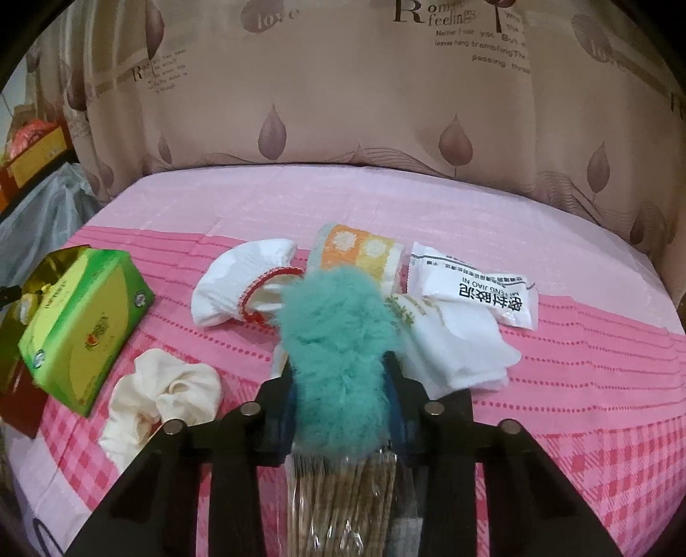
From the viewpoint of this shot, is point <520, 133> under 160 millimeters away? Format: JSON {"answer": false}
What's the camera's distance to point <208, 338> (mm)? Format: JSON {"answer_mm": 178}
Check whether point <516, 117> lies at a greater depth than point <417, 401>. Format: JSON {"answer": true}
